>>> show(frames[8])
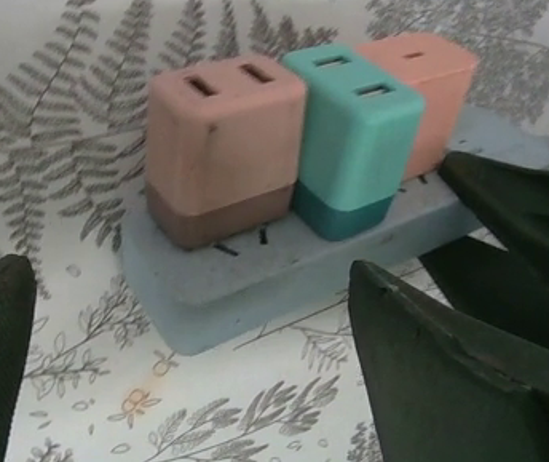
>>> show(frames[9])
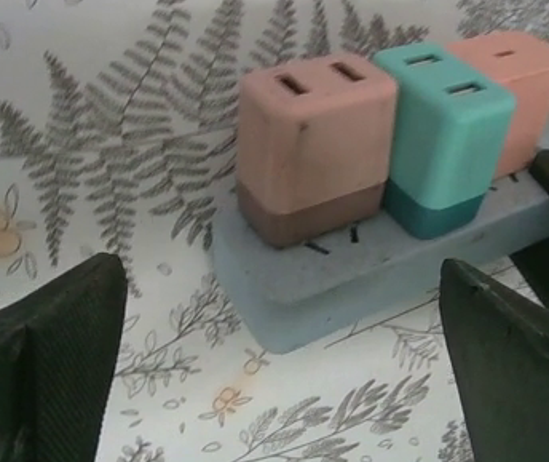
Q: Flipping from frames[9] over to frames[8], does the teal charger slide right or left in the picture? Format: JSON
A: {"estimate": "left"}
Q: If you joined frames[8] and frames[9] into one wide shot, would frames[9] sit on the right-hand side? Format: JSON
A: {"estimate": "no"}
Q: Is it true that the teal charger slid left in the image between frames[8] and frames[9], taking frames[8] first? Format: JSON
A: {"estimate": "no"}
